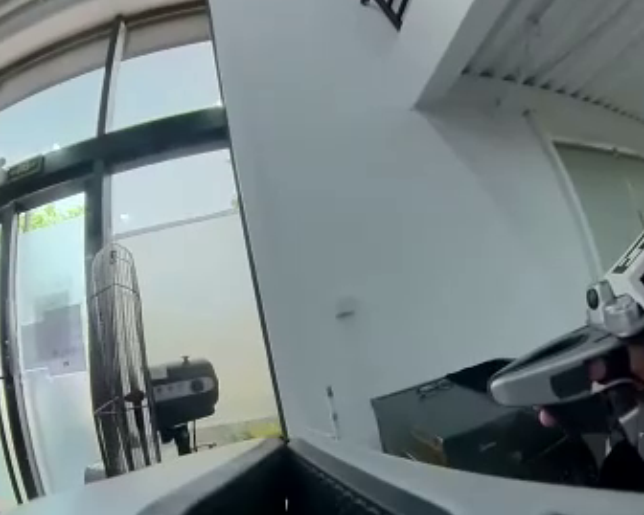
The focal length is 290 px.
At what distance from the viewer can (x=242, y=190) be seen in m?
1.40

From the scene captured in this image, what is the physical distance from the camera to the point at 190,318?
1.48 meters

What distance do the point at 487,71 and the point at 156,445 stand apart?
282.0 cm

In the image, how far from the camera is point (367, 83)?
1776 mm

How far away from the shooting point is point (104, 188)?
1.56m

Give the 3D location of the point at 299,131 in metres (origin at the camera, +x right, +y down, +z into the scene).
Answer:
(-0.110, -0.705, 1.567)

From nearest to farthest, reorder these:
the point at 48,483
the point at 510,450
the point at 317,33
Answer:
the point at 510,450 → the point at 48,483 → the point at 317,33

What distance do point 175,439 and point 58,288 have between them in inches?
59.32

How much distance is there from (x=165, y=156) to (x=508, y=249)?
7.351ft

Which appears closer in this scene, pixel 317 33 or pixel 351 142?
pixel 351 142

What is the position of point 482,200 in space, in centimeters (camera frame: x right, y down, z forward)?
(96.3, -35.9, 167.6)

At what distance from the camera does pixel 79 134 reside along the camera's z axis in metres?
1.67

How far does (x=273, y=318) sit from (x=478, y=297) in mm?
1088

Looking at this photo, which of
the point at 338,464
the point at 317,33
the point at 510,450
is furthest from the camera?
the point at 317,33

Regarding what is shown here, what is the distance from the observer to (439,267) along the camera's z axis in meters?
1.49

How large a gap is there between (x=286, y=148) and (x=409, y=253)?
2.761 ft

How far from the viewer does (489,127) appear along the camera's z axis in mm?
1894

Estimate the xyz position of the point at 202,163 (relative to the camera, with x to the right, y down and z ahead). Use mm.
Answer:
(-773, -642, 1794)

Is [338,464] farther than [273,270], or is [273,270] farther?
[273,270]

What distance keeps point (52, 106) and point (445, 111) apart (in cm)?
307.3

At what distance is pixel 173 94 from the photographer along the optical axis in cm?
190.1

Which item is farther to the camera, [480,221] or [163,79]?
[163,79]

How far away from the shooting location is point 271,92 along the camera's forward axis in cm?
161.9
